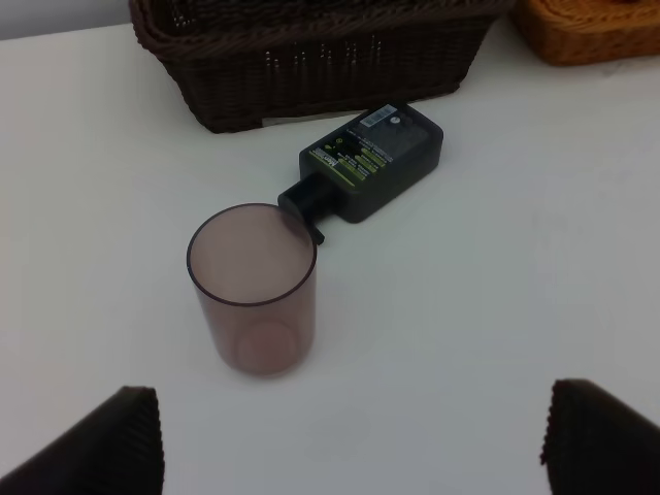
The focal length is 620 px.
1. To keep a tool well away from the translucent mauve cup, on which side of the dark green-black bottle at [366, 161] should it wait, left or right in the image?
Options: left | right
right
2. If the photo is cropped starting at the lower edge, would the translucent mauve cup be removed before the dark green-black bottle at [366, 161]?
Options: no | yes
yes
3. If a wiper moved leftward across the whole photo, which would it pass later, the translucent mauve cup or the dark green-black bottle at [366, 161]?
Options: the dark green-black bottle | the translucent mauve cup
the translucent mauve cup
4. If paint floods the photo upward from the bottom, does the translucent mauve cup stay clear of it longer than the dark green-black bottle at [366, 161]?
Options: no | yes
no
